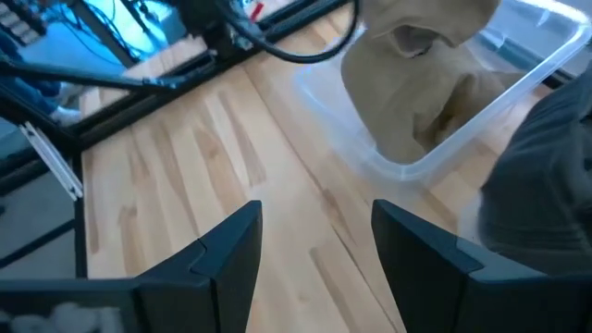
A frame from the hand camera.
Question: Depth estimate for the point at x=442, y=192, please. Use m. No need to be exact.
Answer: 0.39 meters.

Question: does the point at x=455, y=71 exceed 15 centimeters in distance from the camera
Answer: Yes.

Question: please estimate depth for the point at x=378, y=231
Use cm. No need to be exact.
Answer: 10 centimeters.

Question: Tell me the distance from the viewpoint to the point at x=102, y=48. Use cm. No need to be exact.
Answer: 161 centimeters.

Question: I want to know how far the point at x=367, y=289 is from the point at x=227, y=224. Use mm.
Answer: 321 millimeters.

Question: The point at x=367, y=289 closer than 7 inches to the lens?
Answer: No.

